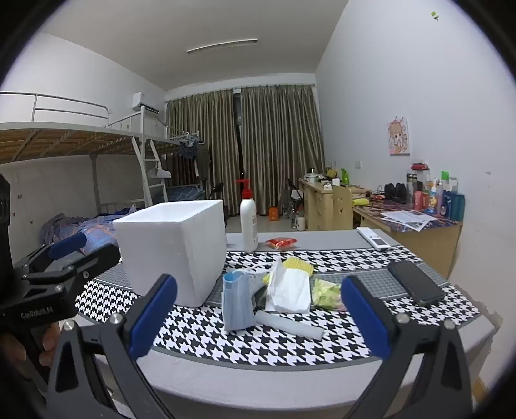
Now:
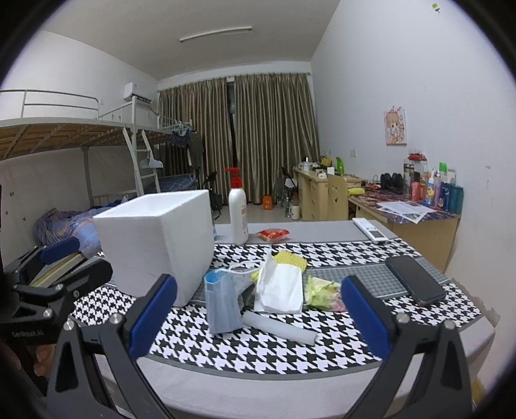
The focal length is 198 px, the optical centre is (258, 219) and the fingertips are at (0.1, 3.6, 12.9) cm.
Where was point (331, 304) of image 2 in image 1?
[336, 304]
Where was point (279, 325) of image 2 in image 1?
[289, 323]
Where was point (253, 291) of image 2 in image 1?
[265, 293]
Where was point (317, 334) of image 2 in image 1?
[324, 331]
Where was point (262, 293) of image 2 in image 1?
[272, 294]
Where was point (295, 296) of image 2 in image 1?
[304, 297]
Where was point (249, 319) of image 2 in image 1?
[261, 318]
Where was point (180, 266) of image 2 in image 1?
[197, 270]
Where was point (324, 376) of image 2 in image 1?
[331, 367]
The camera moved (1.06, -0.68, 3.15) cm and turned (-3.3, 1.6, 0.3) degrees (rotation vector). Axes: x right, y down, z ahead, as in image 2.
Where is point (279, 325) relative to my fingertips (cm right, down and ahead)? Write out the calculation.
Same point in image 1: (289, 323)
Lens distortion: significant, but it mostly cancels in the depth
Without the rotation = (289, 323) rotated by (3.3, -1.6, -0.3) degrees = (283, 308)
Parallax in y = 308 - 325 = -17 px
Pixels from centre = 308 - 219 = 89 px
Depth = (focal length · move down - pixels from centre · move ahead) / parallax = (198 · (-0.68) - 89 · 3.15) / (-17) = (-134.64 - 280.35) / (-17) = -414.99 / (-17) = 24.4 cm
Right of the camera ≈ 2.9 cm
Down from the camera ≈ 14.6 cm
From the fingertips = (right, down, depth) - fingertips = (2.9, 14.6, 24.4) - (0.1, 3.6, 12.9) = (2.8, 11.0, 11.5) cm
Would the fingertips close on that exact spot? no
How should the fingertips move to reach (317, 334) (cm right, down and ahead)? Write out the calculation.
Same point in image 1: (324, 331)
Lens distortion: significant, but it mostly cancels in the depth
Without the rotation = (324, 331) rotated by (3.3, -1.6, -0.3) degrees = (317, 315)
Parallax in y = 315 - 334 = -19 px
Pixels from centre = 315 - 219 = 96 px
Depth = (focal length · move down - pixels from centre · move ahead) / parallax = (198 · (-0.68) - 96 · 3.15) / (-19) = (-134.64 - 302.4) / (-19) = -437.04 / (-19) = 23.0 cm
Right of the camera ≈ 8.1 cm
Down from the camera ≈ 15.8 cm
From the fingertips = (right, down, depth) - fingertips = (8.1, 15.8, 23.0) - (0.1, 3.6, 12.9) = (8.0, 12.2, 10.1) cm
Would the fingertips close on that exact spot? no
